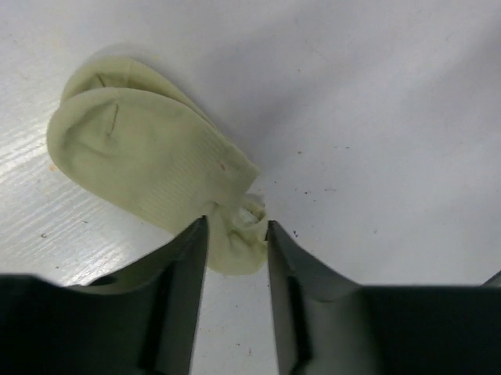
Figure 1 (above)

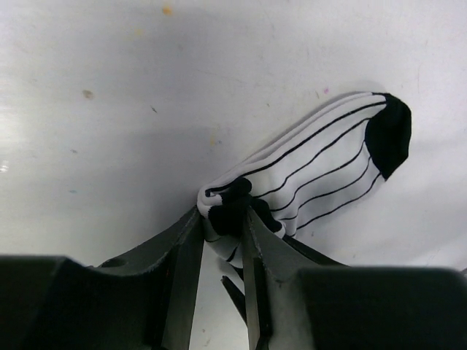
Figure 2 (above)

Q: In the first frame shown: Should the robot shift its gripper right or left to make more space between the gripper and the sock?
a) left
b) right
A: b)
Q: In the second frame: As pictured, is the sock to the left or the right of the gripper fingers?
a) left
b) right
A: b)
